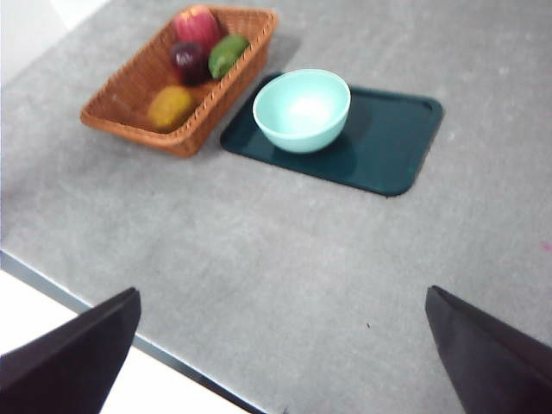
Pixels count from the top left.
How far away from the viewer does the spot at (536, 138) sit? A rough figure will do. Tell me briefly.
The spot at (536, 138) has a depth from the camera of 18 inches.
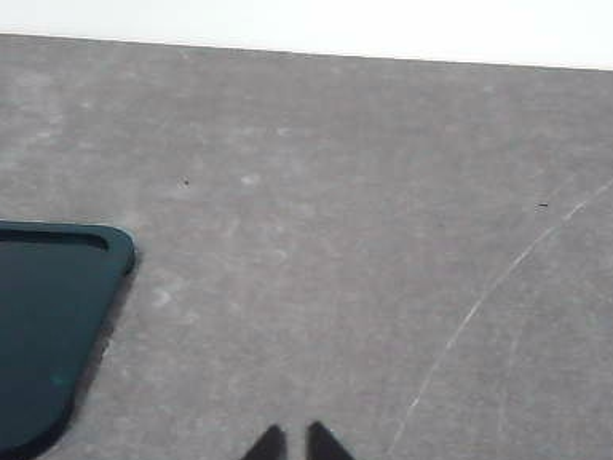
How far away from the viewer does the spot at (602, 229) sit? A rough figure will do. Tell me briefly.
The spot at (602, 229) has a depth from the camera of 17 inches.
